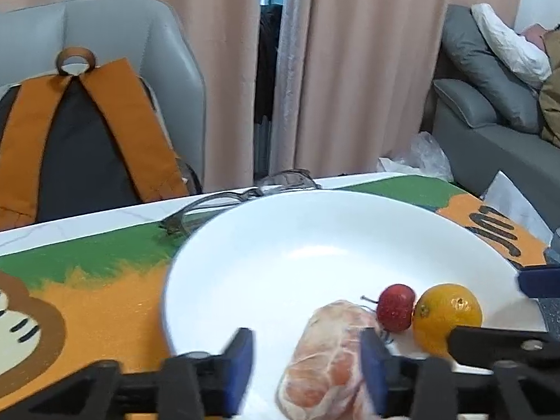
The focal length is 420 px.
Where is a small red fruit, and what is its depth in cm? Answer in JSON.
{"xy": [395, 305], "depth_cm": 22.6}
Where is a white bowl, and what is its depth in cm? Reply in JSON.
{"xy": [267, 262], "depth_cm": 25.5}
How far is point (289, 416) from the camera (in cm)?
17.7
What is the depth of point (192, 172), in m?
0.587
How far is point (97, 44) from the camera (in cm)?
55.6
